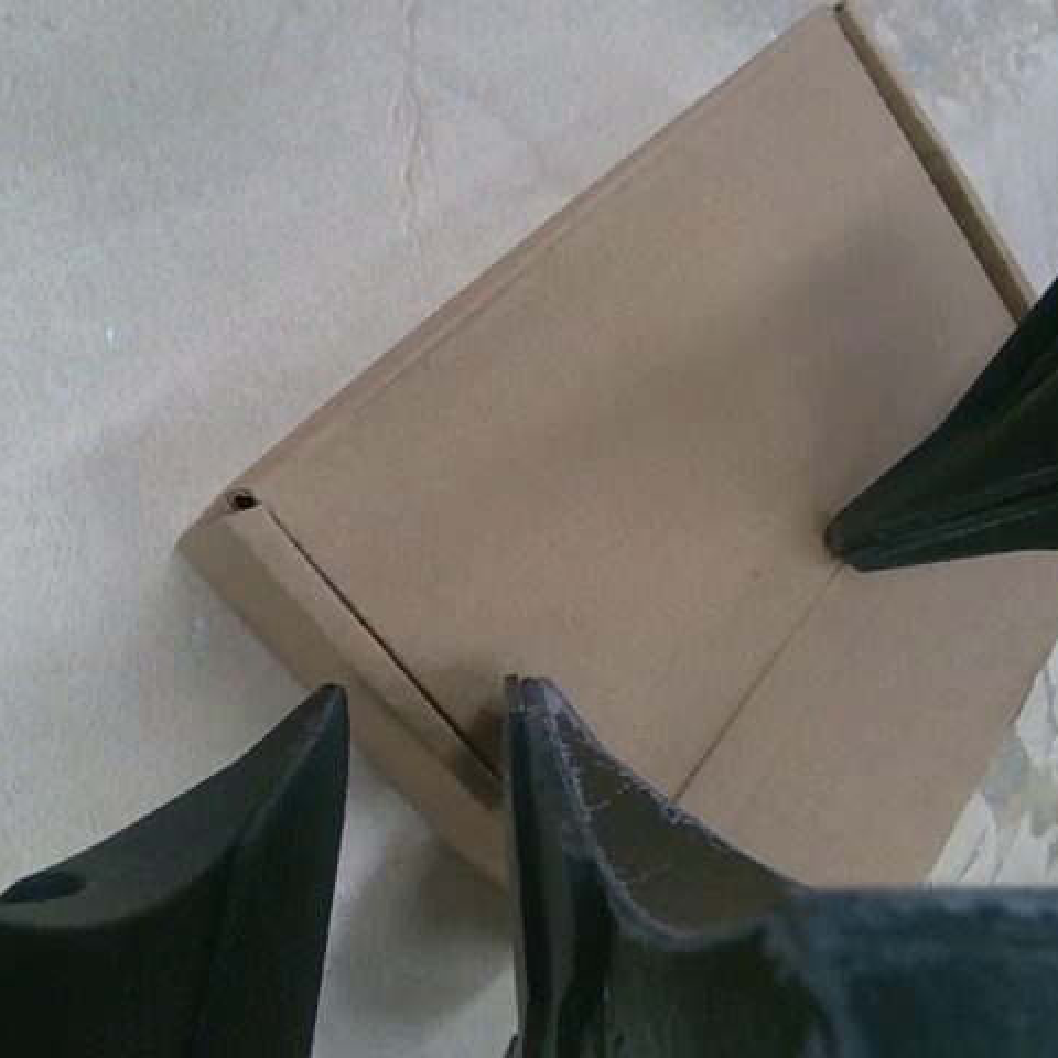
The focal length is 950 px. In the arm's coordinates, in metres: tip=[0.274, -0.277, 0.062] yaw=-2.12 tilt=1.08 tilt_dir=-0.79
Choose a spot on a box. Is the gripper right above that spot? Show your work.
Box: at (541, 508)
Spot straight below the gripper: (434, 692)
Gap right in the picture ~ 0.018 m
Gap up in the picture ~ 0.031 m
Picture right, in the arm's axes = (cos(yaw), sin(yaw)) = (cos(-2.12), sin(-2.12)) = (-0.522, -0.853)
Picture up, in the arm's axes = (-sin(yaw), cos(yaw)) = (0.853, -0.522)
Move = gap right * picture right + gap up * picture up = 0.018 * (-0.522, -0.853) + 0.031 * (0.853, -0.522) = (0.017, -0.032) m
Goal = tip + move = (0.274, -0.277) + (0.017, -0.032) = (0.291, -0.309) m
Distance to move = sqrt(0.017**2 + (-0.032)**2) = 0.036 m
Lined up (within 0.02 m)? 0.036 >= 0.02, so no
